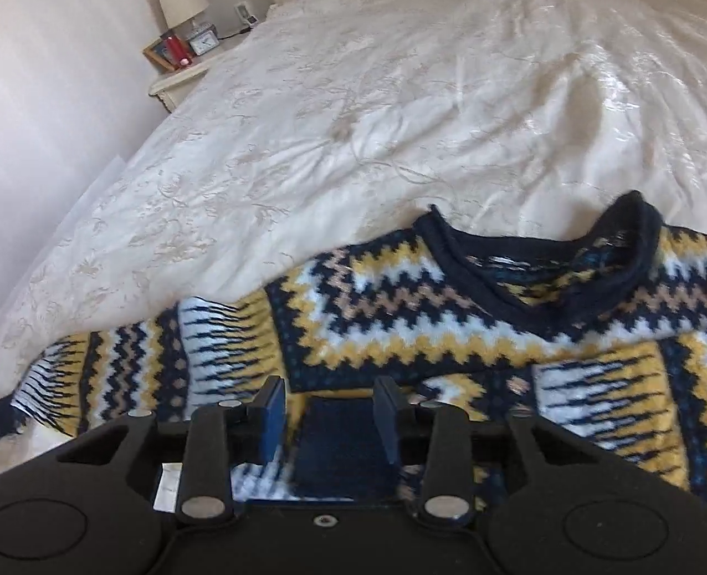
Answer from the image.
- Does the lamp at column 181, row 0 lie beyond 49 cm of the camera? True or false?
- True.
- From the camera's point of view, which is nearer: the spot at column 137, row 61 or the spot at column 425, row 132?
- The spot at column 425, row 132.
- The spot at column 147, row 311 — depth?
- Approximately 38.0 cm.
- Say whether the spot at column 203, row 233 sits closer to the lens than the spot at column 223, row 504 does. True or false?
- False.
- What's the extra depth of the spot at column 546, row 9 beyond the spot at column 620, row 75?
- Approximately 17.3 cm.
